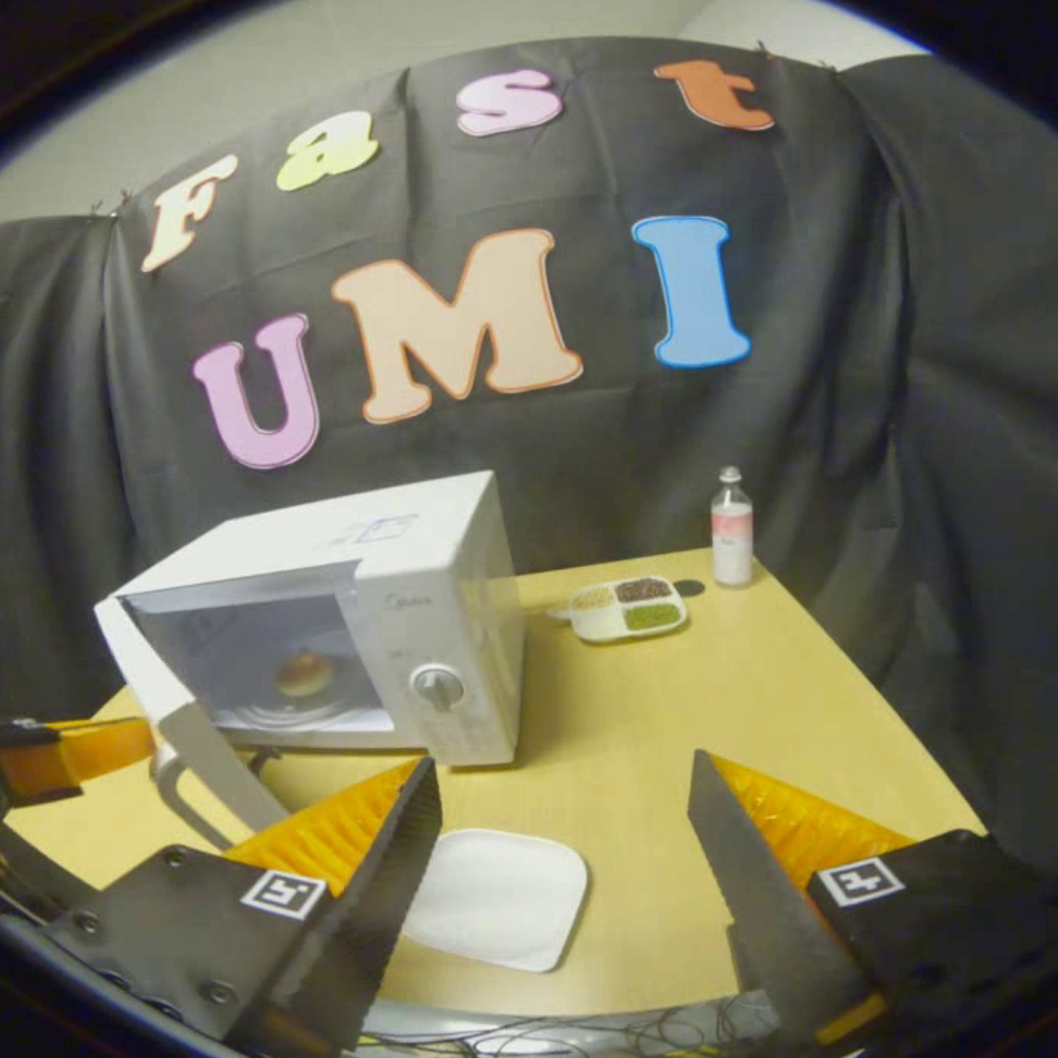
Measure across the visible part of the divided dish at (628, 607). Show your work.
Actual span ~ 16.7 cm
Opposite edges: (565, 620), (683, 600)
Span in pixels = sqrt((683 - 565)**2 + (620 - 600)**2) = 120 px
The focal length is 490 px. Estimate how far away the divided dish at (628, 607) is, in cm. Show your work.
Distance = focal length * actual span / span in pixels = 490 * 16.7 / 120 = 68.2 cm
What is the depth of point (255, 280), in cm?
60.7
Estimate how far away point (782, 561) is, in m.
0.814
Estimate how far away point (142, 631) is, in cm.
39.1
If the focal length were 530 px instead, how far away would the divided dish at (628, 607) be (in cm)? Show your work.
Distance = focal length * actual span / span in pixels = 530 * 16.7 / 120 = 73.8 cm
